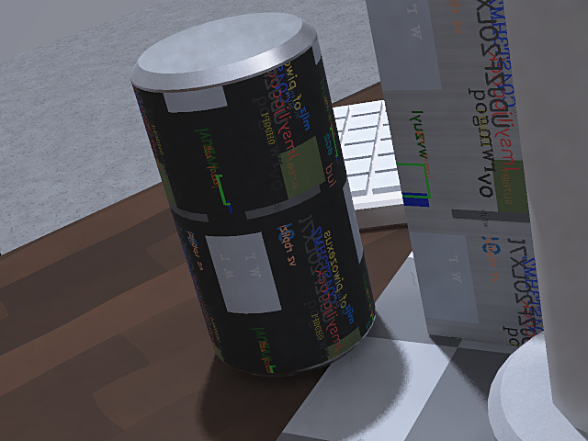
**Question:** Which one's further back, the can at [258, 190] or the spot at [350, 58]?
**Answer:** spot at [350, 58]

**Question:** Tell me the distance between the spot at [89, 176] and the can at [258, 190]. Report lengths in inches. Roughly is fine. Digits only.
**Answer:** 112

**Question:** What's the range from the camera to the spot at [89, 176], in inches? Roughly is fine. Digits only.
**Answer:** 122

